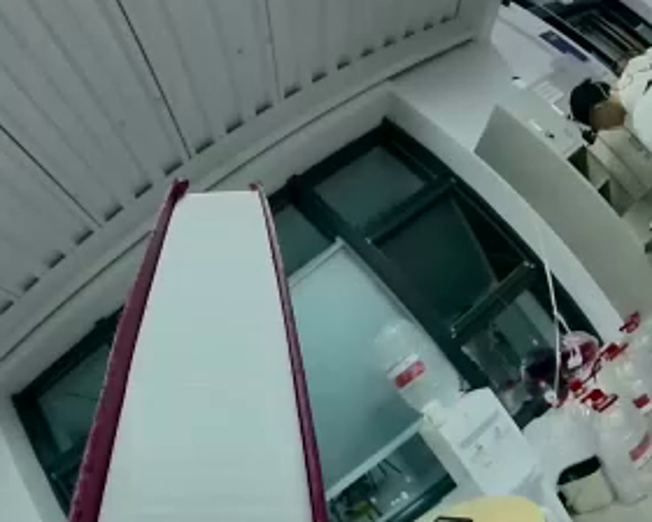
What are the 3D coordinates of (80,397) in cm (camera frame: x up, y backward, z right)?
(-88.4, -192.4, -170.2)

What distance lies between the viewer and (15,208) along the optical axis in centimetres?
141.0

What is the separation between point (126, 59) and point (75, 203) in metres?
0.82

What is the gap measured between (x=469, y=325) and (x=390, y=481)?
3.520 feet

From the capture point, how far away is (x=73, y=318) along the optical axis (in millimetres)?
1817

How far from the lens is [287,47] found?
212.3 cm

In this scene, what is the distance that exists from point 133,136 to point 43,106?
0.53 m

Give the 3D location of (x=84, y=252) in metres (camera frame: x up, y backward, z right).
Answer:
(0.130, -1.866, -1.440)

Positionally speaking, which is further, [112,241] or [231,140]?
[231,140]

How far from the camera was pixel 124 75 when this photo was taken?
4.936 ft

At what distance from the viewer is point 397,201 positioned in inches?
107.63

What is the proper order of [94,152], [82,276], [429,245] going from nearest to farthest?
[94,152], [82,276], [429,245]

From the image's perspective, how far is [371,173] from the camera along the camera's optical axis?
9.261 ft

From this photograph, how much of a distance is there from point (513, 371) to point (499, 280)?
65.9cm

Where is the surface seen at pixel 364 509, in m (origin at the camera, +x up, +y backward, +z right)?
(-1.473, -1.849, 0.321)

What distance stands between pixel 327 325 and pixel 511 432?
1.18 metres

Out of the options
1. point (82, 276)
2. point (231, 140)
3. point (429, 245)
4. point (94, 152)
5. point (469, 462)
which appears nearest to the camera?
point (469, 462)

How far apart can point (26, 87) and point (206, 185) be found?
1.12m

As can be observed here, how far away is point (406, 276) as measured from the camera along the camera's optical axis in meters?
2.44

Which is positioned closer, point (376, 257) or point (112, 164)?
point (112, 164)

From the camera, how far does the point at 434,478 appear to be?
1988mm

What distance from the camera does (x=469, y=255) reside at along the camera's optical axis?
103.12 inches

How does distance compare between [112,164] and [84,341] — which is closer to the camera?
[112,164]
